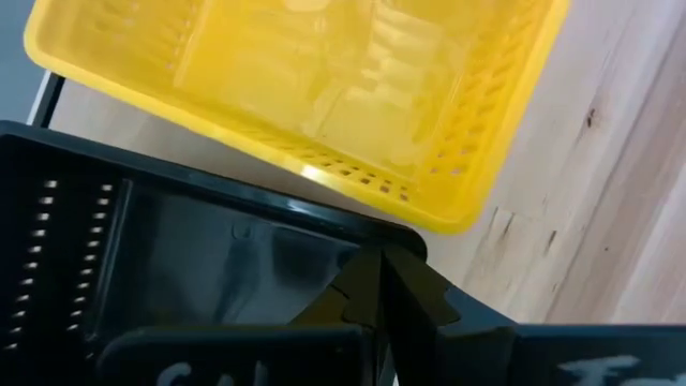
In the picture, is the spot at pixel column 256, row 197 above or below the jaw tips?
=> above
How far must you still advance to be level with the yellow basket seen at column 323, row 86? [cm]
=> ~11.7 centimeters
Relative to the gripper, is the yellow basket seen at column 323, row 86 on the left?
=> yep
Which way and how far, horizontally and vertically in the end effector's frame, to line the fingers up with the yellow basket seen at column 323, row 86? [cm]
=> left by 2.4 centimeters, up by 4.7 centimeters
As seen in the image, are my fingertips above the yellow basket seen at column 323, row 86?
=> nope
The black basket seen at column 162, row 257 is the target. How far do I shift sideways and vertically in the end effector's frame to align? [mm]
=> left by 117 millimeters, down by 47 millimeters
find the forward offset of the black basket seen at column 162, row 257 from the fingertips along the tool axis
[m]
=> ~0.079 meters
